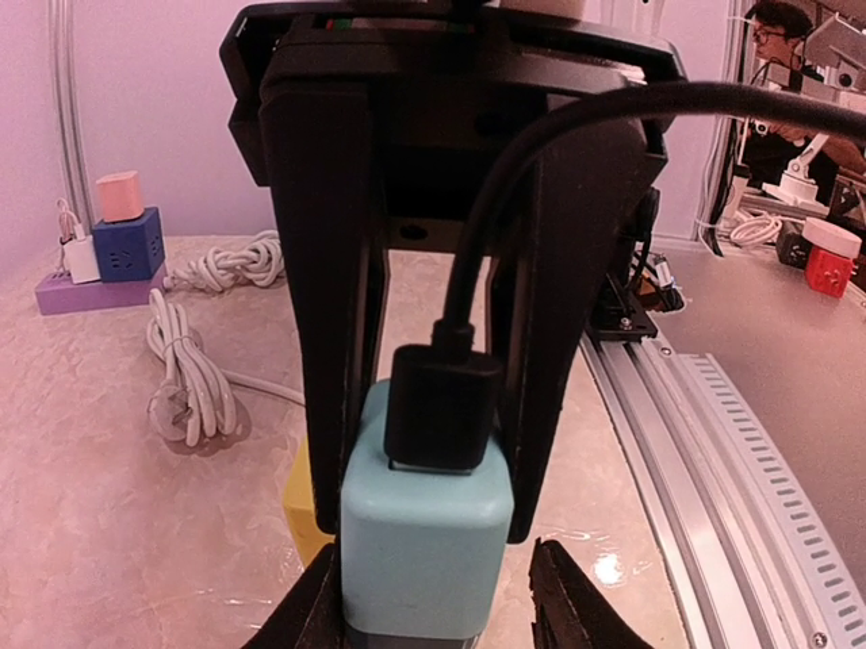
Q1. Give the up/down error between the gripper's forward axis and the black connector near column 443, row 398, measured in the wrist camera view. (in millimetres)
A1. up 50

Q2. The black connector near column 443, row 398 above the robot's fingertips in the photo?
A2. yes

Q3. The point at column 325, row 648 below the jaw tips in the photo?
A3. yes

